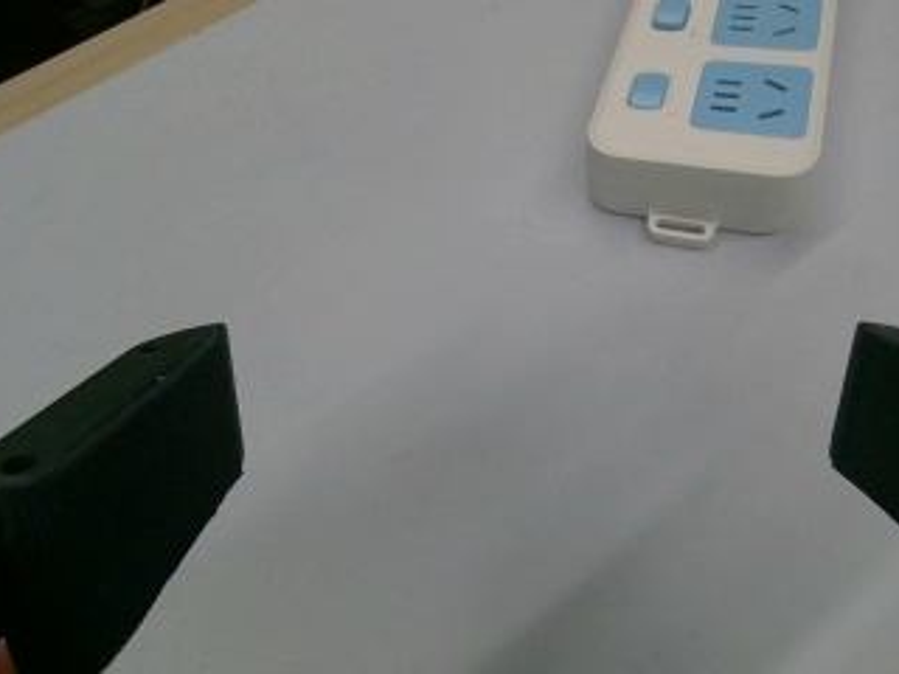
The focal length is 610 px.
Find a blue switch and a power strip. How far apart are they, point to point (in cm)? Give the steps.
Blue switch: pixel (650, 82), depth ≈ 20.6 cm
Power strip: pixel (703, 133), depth ≈ 19.1 cm
Difference across the image ≈ 2.6 cm
Depth difference = 20.6 - 19.1 = 1.5 cm
Straight-line distance = sqrt(difference across the image^2 + depth difference^2) = sqrt(2.6^2 + 1.5^2) = 3.0 cm
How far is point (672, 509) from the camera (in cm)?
16.4
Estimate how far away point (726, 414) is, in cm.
17.5
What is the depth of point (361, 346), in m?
0.206
